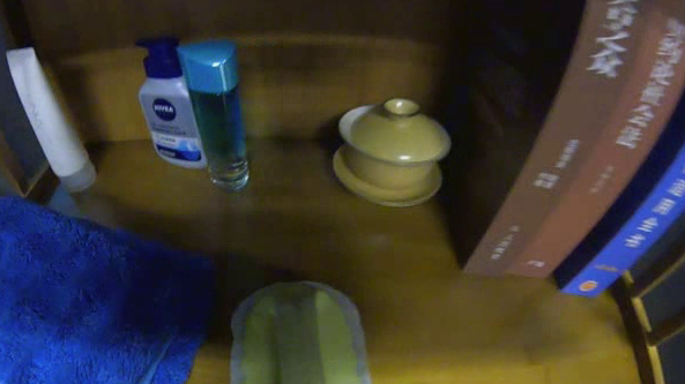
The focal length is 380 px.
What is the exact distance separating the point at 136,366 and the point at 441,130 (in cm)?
26.6

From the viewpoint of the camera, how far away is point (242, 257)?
249 millimetres

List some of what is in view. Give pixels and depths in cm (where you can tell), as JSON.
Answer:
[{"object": "white pump bottle", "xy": [169, 111], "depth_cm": 26.6}, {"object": "saucer", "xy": [385, 194], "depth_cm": 28.6}, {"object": "blue-capped clear bottle", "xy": [220, 117]}, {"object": "white tube", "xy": [50, 117], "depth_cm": 23.2}, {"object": "wooden countertop", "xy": [503, 347], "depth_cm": 20.8}, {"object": "folded blue towel", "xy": [53, 322], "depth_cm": 13.3}]

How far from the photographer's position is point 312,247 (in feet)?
0.86

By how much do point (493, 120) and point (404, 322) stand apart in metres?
0.16

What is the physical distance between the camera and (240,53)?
11.29 inches

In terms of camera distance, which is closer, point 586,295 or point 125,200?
point 586,295

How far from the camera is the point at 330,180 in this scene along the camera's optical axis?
0.32 meters

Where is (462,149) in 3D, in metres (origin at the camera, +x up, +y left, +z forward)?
(0.041, -0.094, 0.286)

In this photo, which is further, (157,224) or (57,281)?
(157,224)

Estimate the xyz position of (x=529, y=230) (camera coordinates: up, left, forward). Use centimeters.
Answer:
(-2.2, -11.9, 21.8)

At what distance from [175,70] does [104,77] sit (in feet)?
0.36

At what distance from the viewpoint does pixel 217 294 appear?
224 millimetres

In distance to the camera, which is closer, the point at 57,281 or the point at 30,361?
the point at 30,361

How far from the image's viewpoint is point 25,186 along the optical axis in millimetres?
255

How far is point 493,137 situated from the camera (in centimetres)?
22.6

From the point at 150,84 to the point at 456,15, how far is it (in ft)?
0.80

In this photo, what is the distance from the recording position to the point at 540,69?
162mm
